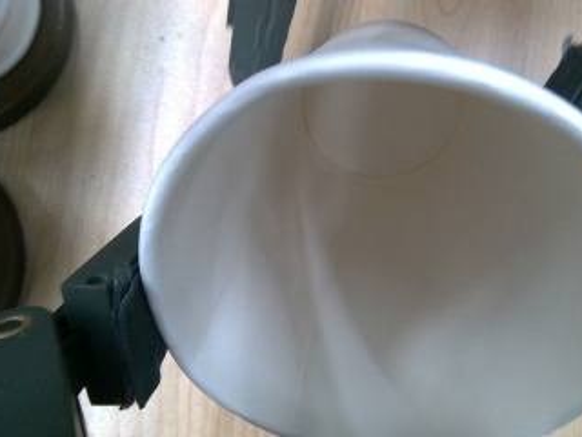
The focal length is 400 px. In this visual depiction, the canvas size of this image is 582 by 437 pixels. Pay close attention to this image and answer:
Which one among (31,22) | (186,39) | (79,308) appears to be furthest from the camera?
(186,39)

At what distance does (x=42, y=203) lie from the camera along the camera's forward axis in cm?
16.9

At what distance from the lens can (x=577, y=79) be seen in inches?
2.82

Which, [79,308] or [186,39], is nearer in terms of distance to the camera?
[79,308]

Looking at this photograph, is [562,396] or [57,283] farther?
[57,283]

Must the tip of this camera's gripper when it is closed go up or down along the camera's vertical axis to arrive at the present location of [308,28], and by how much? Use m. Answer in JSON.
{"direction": "up", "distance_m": 0.096}

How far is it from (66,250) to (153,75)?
8.3cm

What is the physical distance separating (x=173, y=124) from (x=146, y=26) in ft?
0.150

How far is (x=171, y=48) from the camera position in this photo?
17.8 centimetres

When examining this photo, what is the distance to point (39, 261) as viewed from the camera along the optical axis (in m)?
0.167

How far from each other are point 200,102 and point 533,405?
6.39 inches

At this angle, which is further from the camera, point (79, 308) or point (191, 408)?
point (191, 408)

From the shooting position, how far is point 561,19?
0.197 m

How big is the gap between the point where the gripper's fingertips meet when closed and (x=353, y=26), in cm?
12.4

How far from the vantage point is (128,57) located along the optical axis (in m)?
0.176

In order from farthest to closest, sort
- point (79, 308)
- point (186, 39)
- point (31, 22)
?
point (186, 39)
point (31, 22)
point (79, 308)

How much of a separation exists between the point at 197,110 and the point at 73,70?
0.054 meters

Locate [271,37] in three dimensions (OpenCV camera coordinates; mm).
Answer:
(-5, -47, 104)

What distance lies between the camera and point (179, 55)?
0.178 metres

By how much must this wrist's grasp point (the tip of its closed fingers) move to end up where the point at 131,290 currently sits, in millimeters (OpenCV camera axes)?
(-39, 3, -55)

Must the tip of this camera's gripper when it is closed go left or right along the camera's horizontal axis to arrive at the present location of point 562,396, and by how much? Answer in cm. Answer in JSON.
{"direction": "right", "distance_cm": 2.5}

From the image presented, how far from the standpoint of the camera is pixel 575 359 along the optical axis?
0.057 metres

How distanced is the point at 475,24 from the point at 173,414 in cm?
23.0

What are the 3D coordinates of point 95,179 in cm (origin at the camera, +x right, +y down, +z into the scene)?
(-8.2, -1.7, 17.1)

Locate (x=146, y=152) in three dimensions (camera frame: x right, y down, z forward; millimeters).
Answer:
(-62, -29, 174)

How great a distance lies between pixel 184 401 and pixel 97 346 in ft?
0.421

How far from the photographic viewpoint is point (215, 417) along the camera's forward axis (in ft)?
0.552
